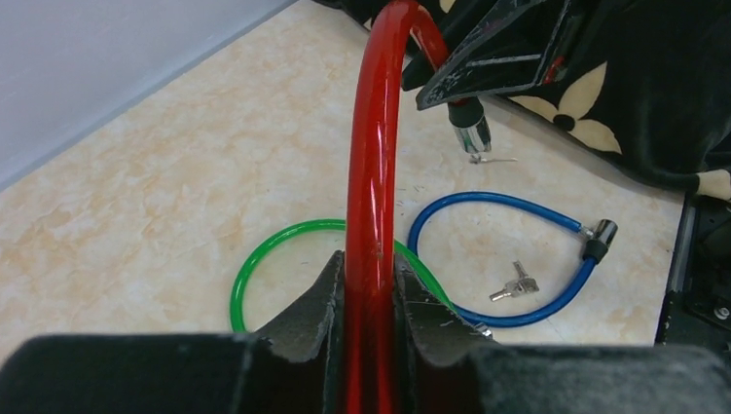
The camera sees pixel (162, 36) at a depth of 23.9 in.
The estimated depth of pixel (56, 29) from the camera is 19.1 in.
Relative to the camera, pixel (593, 232) sits at a depth of 19.9 in.
Seen from the camera, pixel (250, 110) lies at a depth of 23.5 in.
The range from the camera to pixel (621, 145) is 21.8 in.
In camera coordinates, pixel (154, 58) has a depth of 24.2 in.
